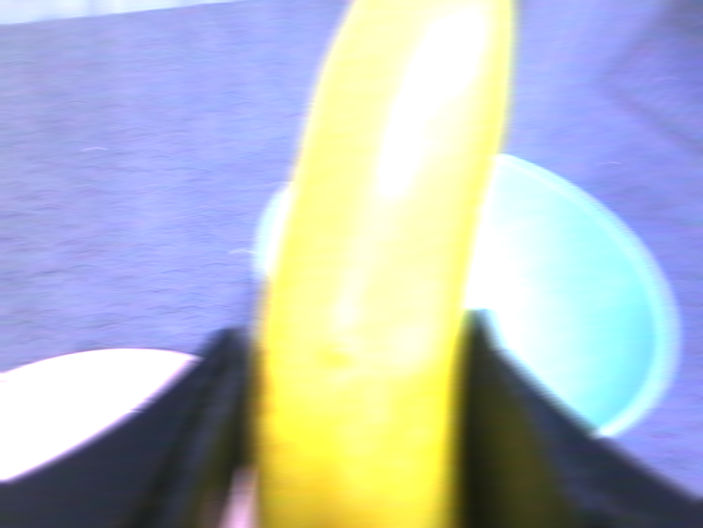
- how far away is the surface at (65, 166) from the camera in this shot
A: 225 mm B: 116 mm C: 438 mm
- C
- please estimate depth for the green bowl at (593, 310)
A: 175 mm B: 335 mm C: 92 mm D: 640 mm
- B
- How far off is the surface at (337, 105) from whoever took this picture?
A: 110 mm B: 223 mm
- A
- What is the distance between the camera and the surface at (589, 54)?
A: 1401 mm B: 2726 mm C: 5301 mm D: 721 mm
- D
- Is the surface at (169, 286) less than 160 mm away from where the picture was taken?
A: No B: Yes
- A
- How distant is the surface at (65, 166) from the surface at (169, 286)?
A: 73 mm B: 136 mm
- B
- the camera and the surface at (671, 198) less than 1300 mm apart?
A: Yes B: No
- A
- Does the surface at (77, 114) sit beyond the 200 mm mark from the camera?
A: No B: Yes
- B
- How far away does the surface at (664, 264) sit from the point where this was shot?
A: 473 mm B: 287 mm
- A
